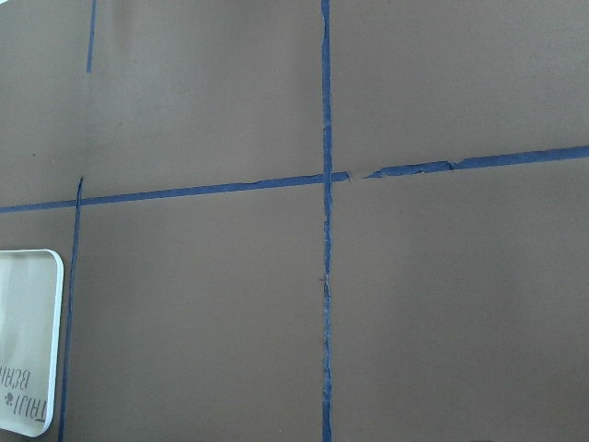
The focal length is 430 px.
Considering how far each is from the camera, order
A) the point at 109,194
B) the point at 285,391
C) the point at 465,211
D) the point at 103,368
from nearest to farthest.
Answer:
the point at 465,211 < the point at 285,391 < the point at 103,368 < the point at 109,194

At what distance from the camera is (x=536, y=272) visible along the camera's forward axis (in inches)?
14.44

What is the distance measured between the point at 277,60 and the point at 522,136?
0.28m

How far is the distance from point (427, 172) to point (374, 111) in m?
0.09

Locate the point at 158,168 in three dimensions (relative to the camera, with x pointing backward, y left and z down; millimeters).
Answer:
(-573, 184, -69)

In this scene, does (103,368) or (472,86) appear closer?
(472,86)

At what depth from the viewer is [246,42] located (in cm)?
53.4

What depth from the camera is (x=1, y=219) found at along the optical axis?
28.20 inches

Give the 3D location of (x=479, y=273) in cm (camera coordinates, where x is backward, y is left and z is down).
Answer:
(-38.6, -16.6, 4.9)

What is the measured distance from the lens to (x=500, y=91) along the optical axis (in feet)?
1.30

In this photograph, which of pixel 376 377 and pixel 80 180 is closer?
pixel 376 377

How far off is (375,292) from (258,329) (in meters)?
0.14

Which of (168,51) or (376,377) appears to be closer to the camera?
(376,377)

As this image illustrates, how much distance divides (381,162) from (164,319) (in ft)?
1.08

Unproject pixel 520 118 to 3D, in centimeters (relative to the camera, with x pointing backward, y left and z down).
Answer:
(-38.7, -20.5, -9.2)

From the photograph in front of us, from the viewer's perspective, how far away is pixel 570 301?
35.3 cm

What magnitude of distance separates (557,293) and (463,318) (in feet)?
0.26

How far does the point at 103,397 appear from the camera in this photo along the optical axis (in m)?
0.57

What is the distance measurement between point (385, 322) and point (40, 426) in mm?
528

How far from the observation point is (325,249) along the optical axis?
17.86 inches

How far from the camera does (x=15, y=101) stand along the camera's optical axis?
742 millimetres

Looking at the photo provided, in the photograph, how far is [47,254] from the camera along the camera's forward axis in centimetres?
64.7

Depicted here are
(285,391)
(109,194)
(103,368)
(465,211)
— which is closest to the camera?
(465,211)
